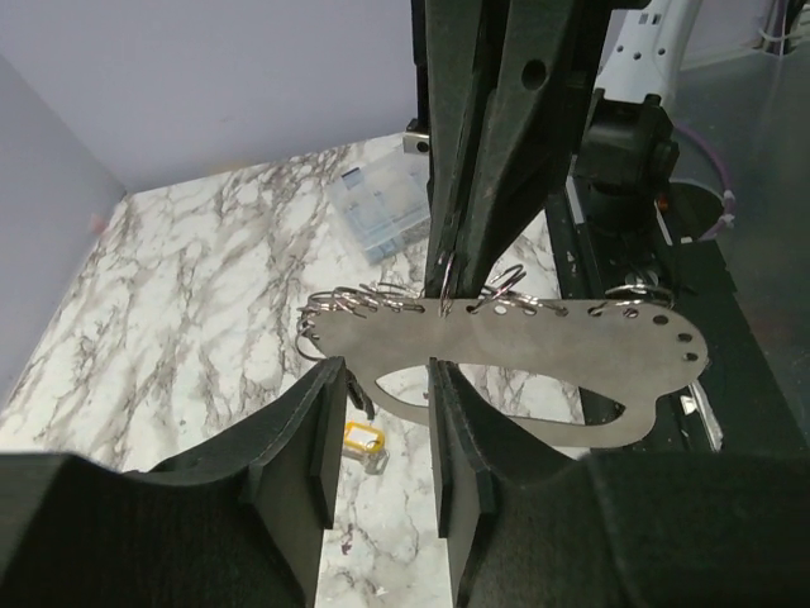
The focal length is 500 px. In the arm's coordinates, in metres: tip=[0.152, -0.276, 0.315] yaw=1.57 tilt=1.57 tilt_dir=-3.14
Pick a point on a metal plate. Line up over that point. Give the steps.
Metal plate: pixel (634, 354)
Where the gripper would land: (517, 578)
Gap right in the image ≈ 0.075 m
Gap up in the image ≈ 0.010 m
Image right, in the arm's axes = (cos(yaw), sin(yaw)) = (cos(1.57), sin(1.57)) = (0.001, 1.000)
Image up, in the arm's axes = (-sin(yaw), cos(yaw)) = (-1.000, 0.001)
Move = gap right × image right + gap up × image up = 0.075 × (0.001, 1.000) + 0.010 × (-1.000, 0.001) = (-0.010, 0.075) m
Goal = tip + move = (0.152, -0.276) + (-0.010, 0.075) = (0.142, -0.201) m
Length of the move = √((-0.010)² + 0.075²) = 0.076 m
Lined up before the move (within 0.02 m)? 0.076 ≥ 0.02, so no
